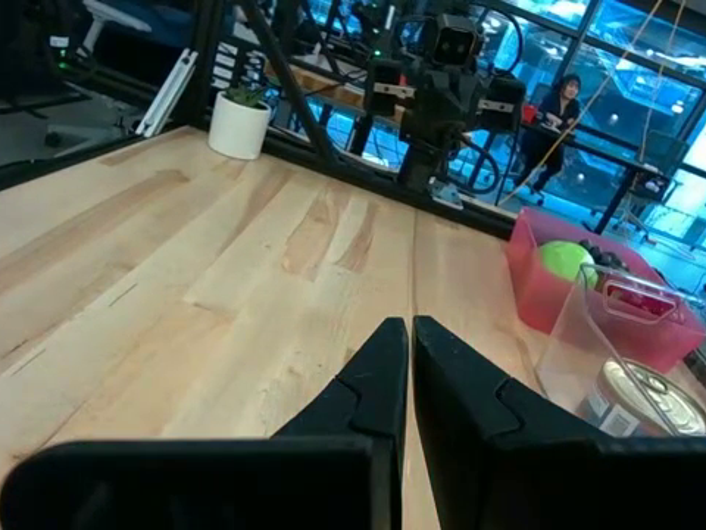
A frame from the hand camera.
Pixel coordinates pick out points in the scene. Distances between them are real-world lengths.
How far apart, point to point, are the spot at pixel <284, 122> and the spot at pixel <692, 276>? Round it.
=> Straight line: 459 cm.
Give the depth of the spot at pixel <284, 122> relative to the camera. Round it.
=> Somewhere near 80 cm.
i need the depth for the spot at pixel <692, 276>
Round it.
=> Estimated at 413 cm.
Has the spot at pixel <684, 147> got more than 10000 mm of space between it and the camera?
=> nope
